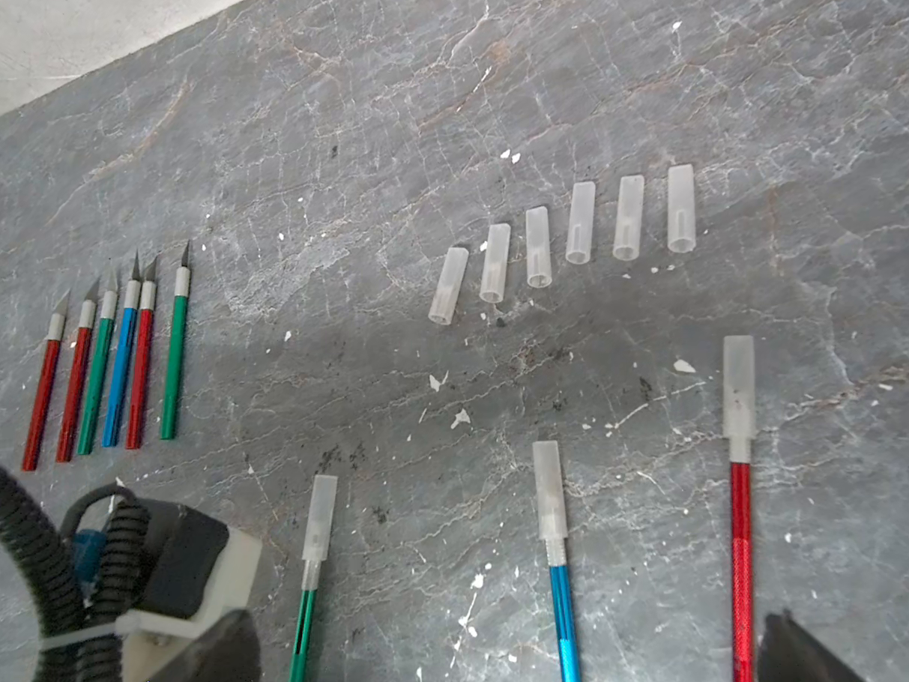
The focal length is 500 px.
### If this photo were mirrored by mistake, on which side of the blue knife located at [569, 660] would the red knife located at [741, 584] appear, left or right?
left

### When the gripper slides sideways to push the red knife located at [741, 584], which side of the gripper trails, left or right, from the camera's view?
left

